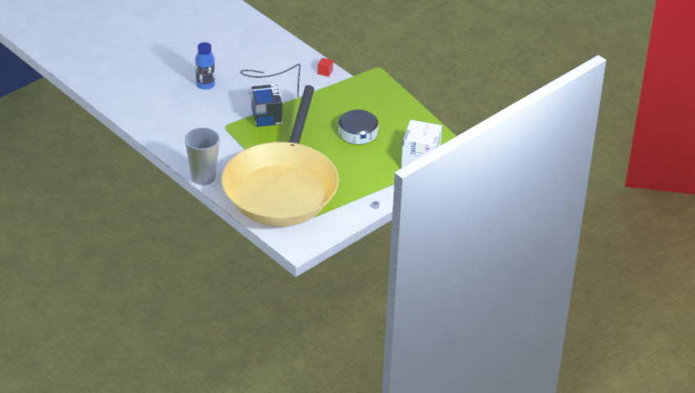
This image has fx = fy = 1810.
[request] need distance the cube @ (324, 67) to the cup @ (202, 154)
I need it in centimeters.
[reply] 47
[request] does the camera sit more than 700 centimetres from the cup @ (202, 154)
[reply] Nope
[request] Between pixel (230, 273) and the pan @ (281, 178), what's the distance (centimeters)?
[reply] 96
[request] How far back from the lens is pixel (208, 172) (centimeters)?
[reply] 373
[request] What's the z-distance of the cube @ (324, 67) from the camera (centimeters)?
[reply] 403
